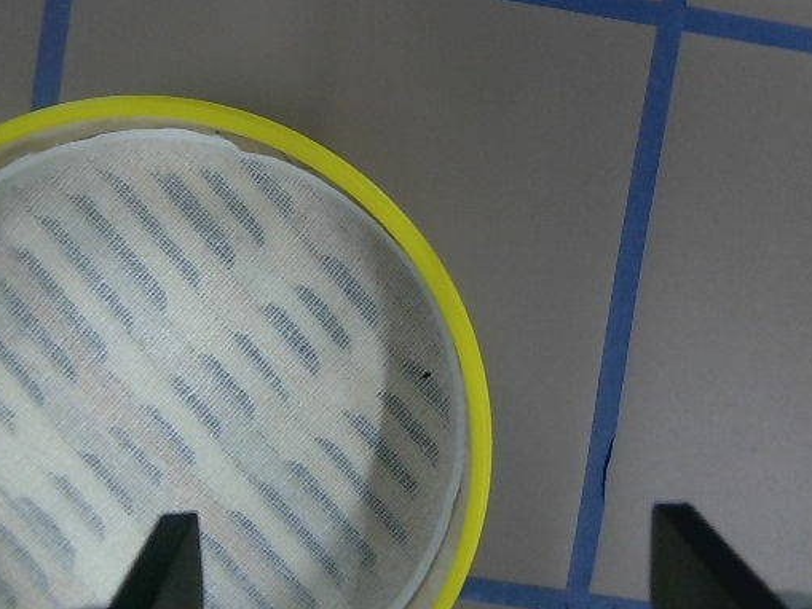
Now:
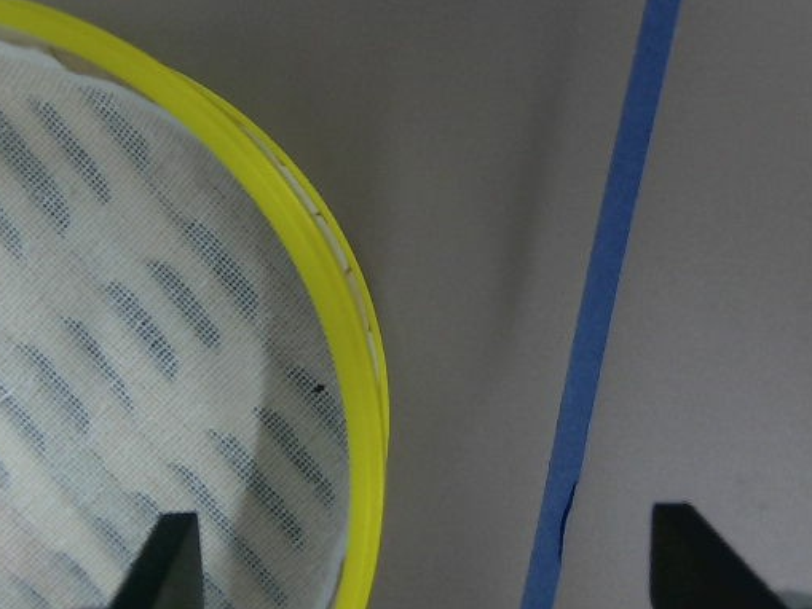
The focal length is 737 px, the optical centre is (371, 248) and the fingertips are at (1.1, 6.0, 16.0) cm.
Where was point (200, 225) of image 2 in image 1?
[333, 257]
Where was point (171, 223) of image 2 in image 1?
[312, 257]
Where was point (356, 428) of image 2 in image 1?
[471, 400]
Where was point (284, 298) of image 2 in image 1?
[398, 309]
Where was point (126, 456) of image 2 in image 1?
[284, 434]
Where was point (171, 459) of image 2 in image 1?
[318, 435]
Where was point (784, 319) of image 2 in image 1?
[762, 306]
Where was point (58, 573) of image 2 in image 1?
[233, 526]
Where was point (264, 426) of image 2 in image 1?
[386, 406]
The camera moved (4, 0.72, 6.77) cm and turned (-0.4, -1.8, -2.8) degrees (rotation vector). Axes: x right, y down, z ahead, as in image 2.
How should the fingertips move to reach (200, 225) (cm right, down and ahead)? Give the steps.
Same point in image 1: (333, 257)
Lens distortion: small
Corrected for the turn = (333, 257) rotated by (0.4, 1.8, 2.8) degrees = (356, 251)
Parallax in x = 356 − 200 = 156 px
Pixels from centre = 356 − 371 = -15 px
Depth = (focal length × move right − pixels from centre × move ahead) ÷ parallax = (737 × 4 − (-15) × 6.77) ÷ 156 = (2948 − (-101.55)) ÷ 156 = 3049.55 ÷ 156 = 19.5 cm
Right of the camera = (x − centre x) × depth ÷ focal length = (200 − 371) × 19.5 ÷ 737 = -4.5 cm
Down from the camera = (y − centre y) × depth ÷ focal length = (225 − 248) × 19.5 ÷ 737 = -0.6 cm
From the fingertips = (right, down, depth) − fingertips = (-4.5, -0.6, 19.5) − (1.1, 6.0, 16.0) = (-5.6, -6.6, 3.5) cm
Would the fingertips close on that exact spot? no
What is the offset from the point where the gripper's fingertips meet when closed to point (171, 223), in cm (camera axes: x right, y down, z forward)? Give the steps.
Same point in image 1: (312, 257)
Lens distortion: small
Corrected for the turn = (312, 257) rotated by (0.4, 1.8, 2.8) degrees = (335, 250)
Parallax in x = 335 − 171 = 164 px
Pixels from centre = 335 − 371 = -36 px
Depth = (focal length × move right − pixels from centre × move ahead) ÷ parallax = (737 × 4 − (-36) × 6.77) ÷ 164 = (2948 − (-243.72)) ÷ 164 = 3191.72 ÷ 164 = 19.5 cm
Right of the camera = (x − centre x) × depth ÷ focal length = (171 − 371) × 19.5 ÷ 737 = -5.3 cm
Down from the camera = (y − centre y) × depth ÷ focal length = (223 − 248) × 19.5 ÷ 737 = -0.7 cm
From the fingertips = (right, down, depth) − fingertips = (-5.3, -0.7, 19.5) − (1.1, 6.0, 16.0) = (-6.4, -6.7, 3.5) cm
Would the fingertips close on that exact spot? no
